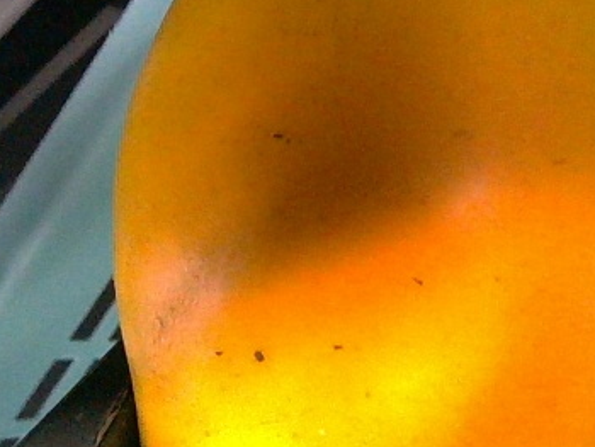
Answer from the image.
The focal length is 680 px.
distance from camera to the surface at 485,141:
2.5 in.
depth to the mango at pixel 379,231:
2.5 in.
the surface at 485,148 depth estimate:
2.5 in.
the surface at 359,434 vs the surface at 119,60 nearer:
The surface at 359,434.
